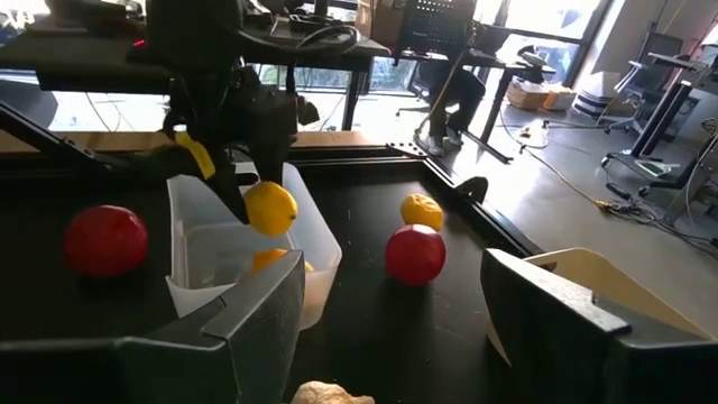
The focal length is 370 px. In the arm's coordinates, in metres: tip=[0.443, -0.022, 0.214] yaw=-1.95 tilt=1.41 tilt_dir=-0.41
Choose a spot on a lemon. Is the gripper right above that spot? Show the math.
Lemon: at (269, 208)
Spot straight below the gripper: below the image
Error right in the image ≈ -0.083 m
Error up in the image ≈ 0.205 m
Image right, in the arm's axes = (cos(yaw), sin(yaw)) = (cos(-1.95), sin(-1.95)) = (-0.370, -0.929)
Image up, in the arm's axes = (-sin(yaw), cos(yaw)) = (0.929, -0.370)
Move = error right × image right + error up × image up = -0.083 × (-0.370, -0.929) + 0.205 × (0.929, -0.370) = (0.221, 0.001) m
Target = tip + move = (0.443, -0.022) + (0.221, 0.001) = (0.664, -0.021) m
Length of the move = √(0.221² + 0.001²) = 0.221 m
Lined up (within 0.02 m)? 0.221 ≥ 0.02, so no
